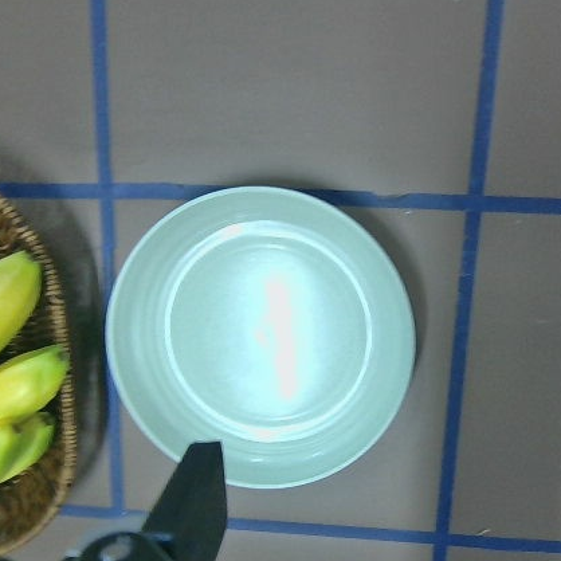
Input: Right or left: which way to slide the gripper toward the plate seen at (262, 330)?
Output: Left
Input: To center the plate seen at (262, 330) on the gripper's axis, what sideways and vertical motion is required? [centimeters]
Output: Left: 8.6 centimeters / down: 3.3 centimeters
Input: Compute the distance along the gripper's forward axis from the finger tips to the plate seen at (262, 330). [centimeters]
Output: 25.3 centimeters
